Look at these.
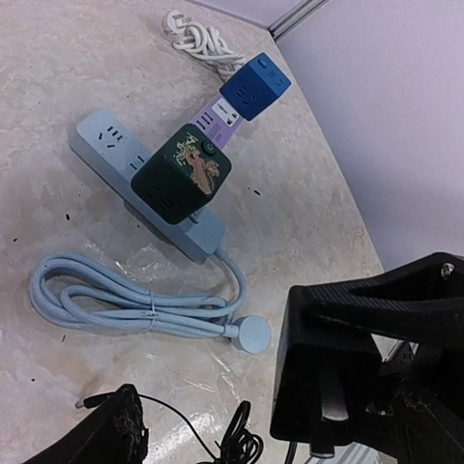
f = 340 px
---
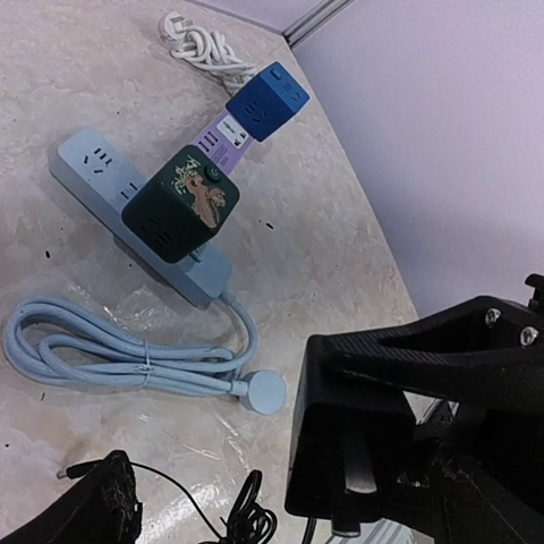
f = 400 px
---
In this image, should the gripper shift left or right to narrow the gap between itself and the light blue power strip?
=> left
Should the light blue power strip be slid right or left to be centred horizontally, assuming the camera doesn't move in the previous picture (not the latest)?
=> right
